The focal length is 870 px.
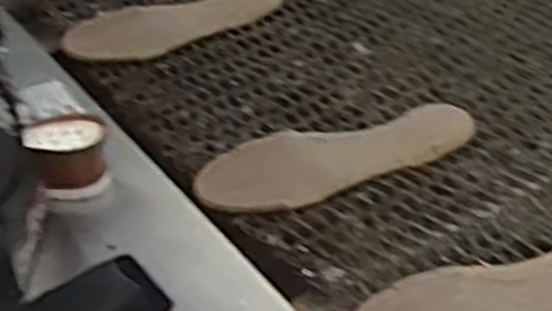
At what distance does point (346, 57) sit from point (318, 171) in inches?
9.40

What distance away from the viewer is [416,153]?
808 millimetres

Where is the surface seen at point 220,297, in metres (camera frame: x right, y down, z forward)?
(-0.041, 0.105, 0.641)

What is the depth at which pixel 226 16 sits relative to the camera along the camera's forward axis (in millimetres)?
1042

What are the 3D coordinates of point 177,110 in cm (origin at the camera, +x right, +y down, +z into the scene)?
(-10.4, -4.7, 91.1)

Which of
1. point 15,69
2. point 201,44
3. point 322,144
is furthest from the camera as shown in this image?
point 201,44

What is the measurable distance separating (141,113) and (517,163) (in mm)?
379

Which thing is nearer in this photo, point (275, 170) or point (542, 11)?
point (275, 170)

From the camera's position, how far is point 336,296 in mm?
679

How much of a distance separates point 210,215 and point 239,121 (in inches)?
6.37

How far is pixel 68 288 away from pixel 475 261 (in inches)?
12.25

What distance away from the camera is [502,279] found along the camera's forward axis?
66.0cm

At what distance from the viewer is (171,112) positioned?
0.910 meters

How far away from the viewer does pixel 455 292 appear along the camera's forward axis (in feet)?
2.102

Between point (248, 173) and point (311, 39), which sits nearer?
point (248, 173)

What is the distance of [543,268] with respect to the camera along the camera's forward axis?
67.6 centimetres

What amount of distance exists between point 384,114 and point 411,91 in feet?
0.169

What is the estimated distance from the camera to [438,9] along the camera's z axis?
1023 mm

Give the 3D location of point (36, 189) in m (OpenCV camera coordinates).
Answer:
(-0.192, 0.027, 0.693)

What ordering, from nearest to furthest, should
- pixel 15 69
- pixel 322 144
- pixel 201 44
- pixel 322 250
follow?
pixel 322 250 → pixel 322 144 → pixel 15 69 → pixel 201 44

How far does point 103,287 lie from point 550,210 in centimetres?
38.3

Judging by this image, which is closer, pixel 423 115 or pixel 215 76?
pixel 423 115

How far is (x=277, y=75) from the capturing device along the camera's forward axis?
957mm
